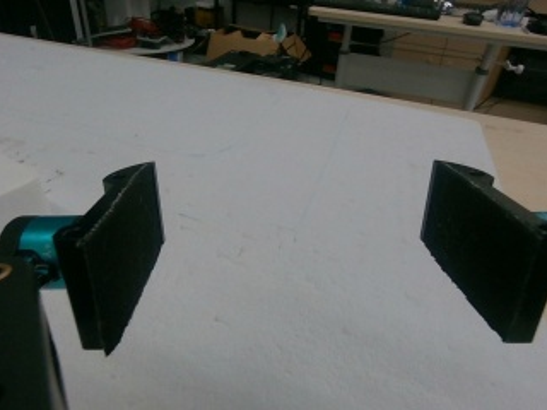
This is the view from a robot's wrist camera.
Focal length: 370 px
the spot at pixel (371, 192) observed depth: 24.7 centimeters
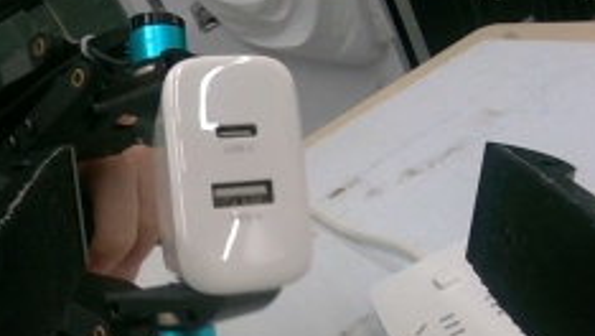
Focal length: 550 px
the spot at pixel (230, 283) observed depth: 10.6 centimeters
